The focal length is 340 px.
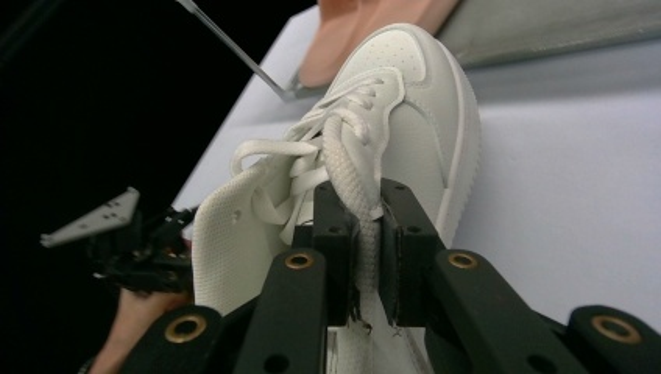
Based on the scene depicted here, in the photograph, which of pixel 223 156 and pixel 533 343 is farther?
pixel 223 156

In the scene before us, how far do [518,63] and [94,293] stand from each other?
52.30 inches

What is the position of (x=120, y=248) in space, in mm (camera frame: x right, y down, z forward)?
(-216, 64, 348)

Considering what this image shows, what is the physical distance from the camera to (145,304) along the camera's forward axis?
348 mm

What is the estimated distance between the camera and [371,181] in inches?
3.78

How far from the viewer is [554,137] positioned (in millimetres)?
215

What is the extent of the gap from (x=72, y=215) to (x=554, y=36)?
1259 mm

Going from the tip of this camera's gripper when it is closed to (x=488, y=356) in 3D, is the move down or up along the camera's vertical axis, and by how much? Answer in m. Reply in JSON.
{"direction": "down", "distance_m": 0.018}

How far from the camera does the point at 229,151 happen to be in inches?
21.32

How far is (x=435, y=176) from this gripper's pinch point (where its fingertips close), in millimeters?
54

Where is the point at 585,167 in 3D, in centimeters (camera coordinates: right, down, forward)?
(14.8, -1.1, 19.4)

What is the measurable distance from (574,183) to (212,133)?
1254 millimetres

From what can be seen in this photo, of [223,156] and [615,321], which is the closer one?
[615,321]

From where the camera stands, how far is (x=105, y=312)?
1142 millimetres

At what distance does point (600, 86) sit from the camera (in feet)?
0.697

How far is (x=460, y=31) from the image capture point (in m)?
0.323

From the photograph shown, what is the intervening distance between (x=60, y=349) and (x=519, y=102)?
1.413m

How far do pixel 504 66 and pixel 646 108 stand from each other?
10.4cm

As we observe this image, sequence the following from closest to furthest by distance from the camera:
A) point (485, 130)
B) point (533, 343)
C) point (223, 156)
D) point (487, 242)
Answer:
point (533, 343), point (487, 242), point (485, 130), point (223, 156)

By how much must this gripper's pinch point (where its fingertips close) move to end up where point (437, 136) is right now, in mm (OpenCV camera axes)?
(39, -29, 40)

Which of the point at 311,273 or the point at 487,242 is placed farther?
the point at 487,242

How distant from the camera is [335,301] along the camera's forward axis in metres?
0.079

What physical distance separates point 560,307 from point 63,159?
1242 mm

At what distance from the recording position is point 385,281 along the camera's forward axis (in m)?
0.083

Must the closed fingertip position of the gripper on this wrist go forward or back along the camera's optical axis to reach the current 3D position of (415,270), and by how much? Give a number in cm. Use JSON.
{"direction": "back", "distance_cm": 3.7}

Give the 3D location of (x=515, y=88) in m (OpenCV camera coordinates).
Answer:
(0.139, -0.074, 0.253)

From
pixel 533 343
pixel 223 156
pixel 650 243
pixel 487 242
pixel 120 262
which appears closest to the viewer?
pixel 533 343
